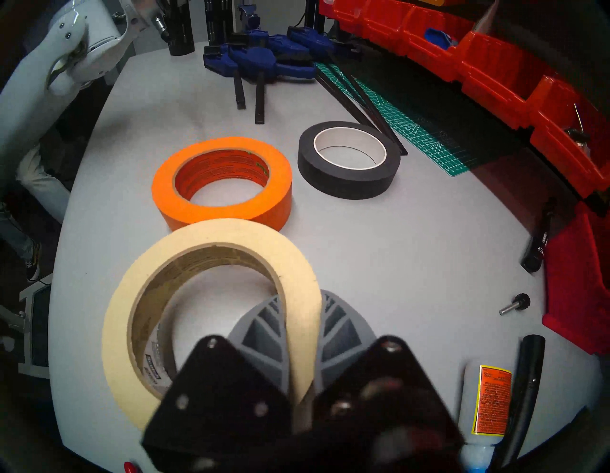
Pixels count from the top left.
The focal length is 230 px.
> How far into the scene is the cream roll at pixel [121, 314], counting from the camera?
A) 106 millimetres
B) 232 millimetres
A) 106 millimetres
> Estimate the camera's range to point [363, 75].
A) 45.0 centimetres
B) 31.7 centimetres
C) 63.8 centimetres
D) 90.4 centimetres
A) 45.0 centimetres
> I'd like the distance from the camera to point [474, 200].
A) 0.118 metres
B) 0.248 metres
B) 0.248 metres
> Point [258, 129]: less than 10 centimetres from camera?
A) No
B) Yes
A) No
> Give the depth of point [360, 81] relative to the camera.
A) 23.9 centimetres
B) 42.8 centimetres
B) 42.8 centimetres
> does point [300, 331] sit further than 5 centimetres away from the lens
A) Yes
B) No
A) Yes
